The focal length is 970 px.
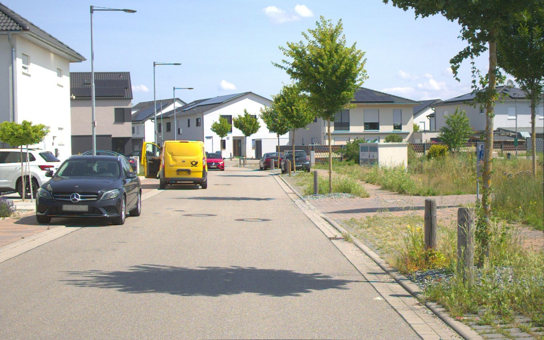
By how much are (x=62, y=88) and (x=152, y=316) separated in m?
34.7

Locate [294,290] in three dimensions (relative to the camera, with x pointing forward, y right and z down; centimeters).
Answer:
(1075, 27, 136)

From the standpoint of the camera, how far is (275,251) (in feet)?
49.5

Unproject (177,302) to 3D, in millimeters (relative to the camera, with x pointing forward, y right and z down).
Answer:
(9795, -933, 1360)

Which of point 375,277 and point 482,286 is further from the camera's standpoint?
point 375,277

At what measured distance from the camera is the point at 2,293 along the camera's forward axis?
1058 cm

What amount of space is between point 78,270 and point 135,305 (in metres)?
3.01

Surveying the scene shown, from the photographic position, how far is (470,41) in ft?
37.1

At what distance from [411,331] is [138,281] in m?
4.15

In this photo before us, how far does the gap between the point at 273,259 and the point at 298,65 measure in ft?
61.8

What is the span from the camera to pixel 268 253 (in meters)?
14.9

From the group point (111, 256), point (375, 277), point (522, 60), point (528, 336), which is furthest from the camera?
point (522, 60)

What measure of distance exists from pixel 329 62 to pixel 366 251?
16.9m

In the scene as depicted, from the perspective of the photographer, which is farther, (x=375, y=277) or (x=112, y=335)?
(x=375, y=277)

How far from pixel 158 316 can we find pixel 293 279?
3.08 m

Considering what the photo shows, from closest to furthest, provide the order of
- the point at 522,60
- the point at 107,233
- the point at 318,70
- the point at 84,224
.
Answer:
the point at 107,233 → the point at 84,224 → the point at 522,60 → the point at 318,70

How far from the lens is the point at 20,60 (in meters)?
35.8

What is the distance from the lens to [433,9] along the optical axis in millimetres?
10586

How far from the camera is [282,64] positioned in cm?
3199

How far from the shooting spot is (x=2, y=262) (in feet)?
43.8

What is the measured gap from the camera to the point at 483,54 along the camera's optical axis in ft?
36.1

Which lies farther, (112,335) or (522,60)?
(522,60)

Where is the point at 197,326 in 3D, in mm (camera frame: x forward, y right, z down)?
(8490, -637, 1387)
